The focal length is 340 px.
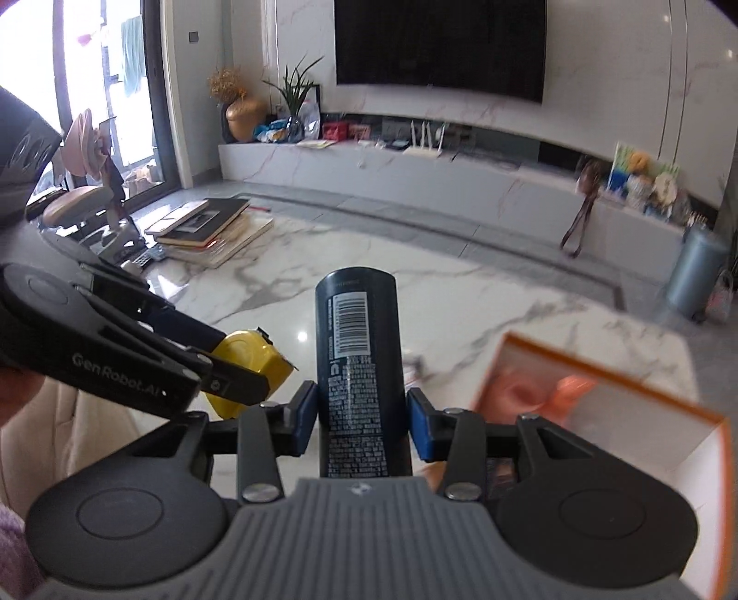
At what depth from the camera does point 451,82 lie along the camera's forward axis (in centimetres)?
146.6

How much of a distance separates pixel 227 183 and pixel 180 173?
0.438 m

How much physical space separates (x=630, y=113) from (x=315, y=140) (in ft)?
6.143

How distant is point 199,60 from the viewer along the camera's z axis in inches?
75.92

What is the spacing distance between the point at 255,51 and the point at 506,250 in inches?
88.93

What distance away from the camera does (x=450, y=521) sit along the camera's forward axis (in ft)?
0.156

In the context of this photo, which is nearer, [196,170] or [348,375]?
[348,375]

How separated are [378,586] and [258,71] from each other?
2817mm

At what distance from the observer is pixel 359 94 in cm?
183.3

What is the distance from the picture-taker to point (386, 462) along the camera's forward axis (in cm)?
11.3

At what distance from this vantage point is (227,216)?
0.702 meters

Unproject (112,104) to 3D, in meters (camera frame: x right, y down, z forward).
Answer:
(-2.143, -1.761, 1.947)

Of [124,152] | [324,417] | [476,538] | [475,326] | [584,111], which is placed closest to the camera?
[476,538]

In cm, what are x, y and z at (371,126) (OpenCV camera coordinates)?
(4.5, -115.2, 194.4)

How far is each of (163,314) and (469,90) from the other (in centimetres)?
185.3

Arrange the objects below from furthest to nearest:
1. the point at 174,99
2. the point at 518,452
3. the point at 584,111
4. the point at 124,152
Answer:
the point at 124,152 > the point at 174,99 > the point at 584,111 > the point at 518,452

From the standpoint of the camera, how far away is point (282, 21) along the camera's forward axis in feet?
5.559

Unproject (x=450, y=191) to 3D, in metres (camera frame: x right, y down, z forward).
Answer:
(0.447, -0.622, 1.688)

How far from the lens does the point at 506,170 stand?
153.7cm

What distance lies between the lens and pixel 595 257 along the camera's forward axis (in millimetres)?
1447

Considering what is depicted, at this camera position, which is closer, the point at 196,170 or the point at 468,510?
the point at 468,510

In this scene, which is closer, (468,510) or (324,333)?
(468,510)

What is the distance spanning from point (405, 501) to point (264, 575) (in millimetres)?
27
